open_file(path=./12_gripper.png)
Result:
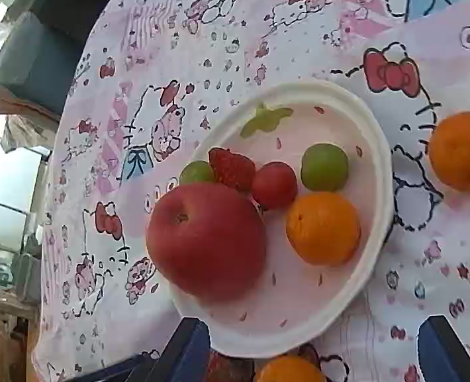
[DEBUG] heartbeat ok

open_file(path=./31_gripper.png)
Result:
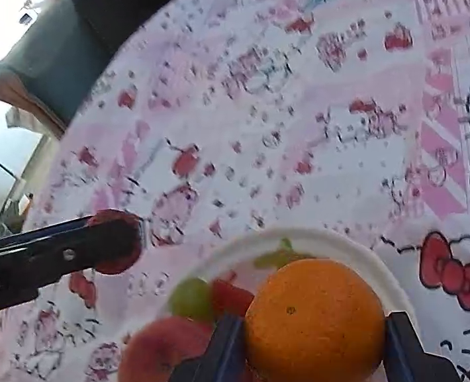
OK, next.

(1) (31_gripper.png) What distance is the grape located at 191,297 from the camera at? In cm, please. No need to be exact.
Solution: 27 cm.
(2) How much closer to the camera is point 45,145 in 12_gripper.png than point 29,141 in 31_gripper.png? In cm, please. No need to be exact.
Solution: 157 cm.
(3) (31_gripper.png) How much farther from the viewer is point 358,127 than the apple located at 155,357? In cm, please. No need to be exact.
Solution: 9 cm.
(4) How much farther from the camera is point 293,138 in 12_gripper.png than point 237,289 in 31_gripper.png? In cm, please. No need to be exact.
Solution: 5 cm.
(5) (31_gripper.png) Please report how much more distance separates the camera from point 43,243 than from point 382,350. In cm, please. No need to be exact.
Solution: 5 cm.
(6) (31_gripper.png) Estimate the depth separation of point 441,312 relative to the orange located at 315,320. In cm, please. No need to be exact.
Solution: 9 cm.
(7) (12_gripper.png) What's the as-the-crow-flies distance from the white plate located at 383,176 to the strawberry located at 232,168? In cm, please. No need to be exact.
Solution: 12 cm.
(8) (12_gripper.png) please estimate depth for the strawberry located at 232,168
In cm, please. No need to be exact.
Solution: 31 cm.
